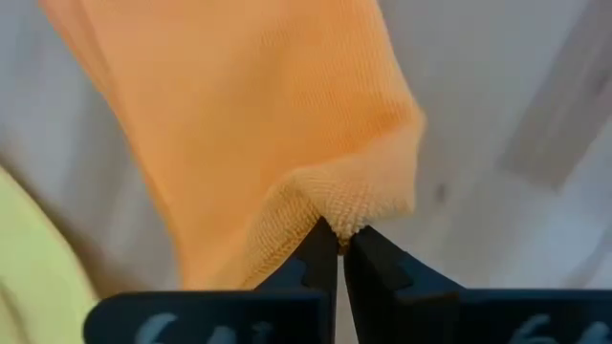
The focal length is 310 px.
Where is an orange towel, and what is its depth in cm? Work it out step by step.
Position in the image: (253, 87)
Opposite edges: (133, 150), (384, 27)
Span in pixels = sqrt((384 - 133)^2 + (150 - 27)^2) = 280 px
Actual span ≈ 14.9 cm
Depth = focal length * actual span / span in pixels = 310 * 14.9 / 280 = 16.5 cm
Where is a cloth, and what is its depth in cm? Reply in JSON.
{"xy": [48, 297], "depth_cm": 19.4}
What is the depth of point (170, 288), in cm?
19.4
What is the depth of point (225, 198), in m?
0.175
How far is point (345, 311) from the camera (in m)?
0.187
